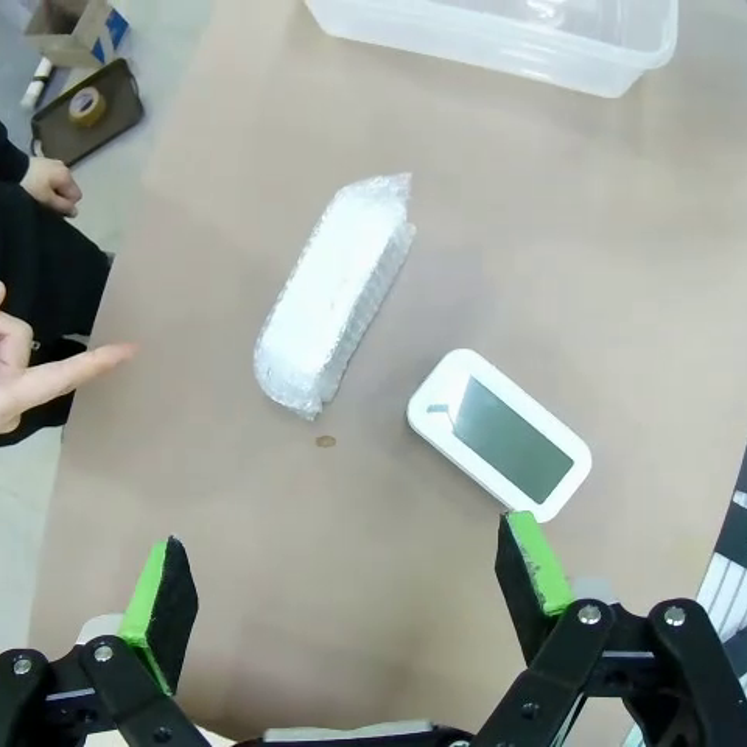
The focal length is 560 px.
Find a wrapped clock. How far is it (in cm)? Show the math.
Location: (333, 298)
Edges: (276, 401), (396, 174)
Apparent size = sqrt((396 - 276)^2 + (401 - 174)^2) = 257 px
Actual size ≈ 16.8 cm
Distance from the camera = focal length * actual size / apparent size = 560 * 16.8 / 257 = 36.6 cm
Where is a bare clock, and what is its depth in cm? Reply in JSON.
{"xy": [500, 438], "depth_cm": 35.1}
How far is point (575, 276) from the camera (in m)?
0.379
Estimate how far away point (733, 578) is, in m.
0.461
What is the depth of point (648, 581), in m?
0.369
